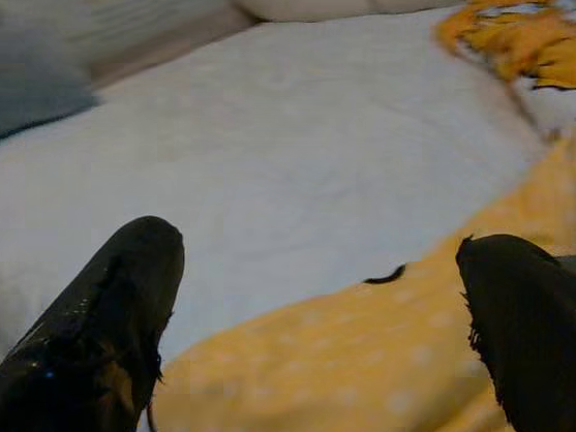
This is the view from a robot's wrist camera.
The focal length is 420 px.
### Point <410, 86> vs point <457, 366>: how much deeper into the scene is the first, in inches? Format: JSON
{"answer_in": 17.8}

### Which sits closer to the camera, point <52, 78> or point <193, 168>, in this frame? Format: JSON
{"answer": "point <193, 168>"}

### Tell me the distance between the camera and point <476, 246>. (in inches) Format: JSON
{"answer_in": 3.9}

### How much farther than point <424, 99> is point <47, 1> from the camera, in inches? Format: JSON
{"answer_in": 15.6}

### So how far is point <424, 99> from point <457, 366>, in inches? Format: JSON
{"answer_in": 19.0}

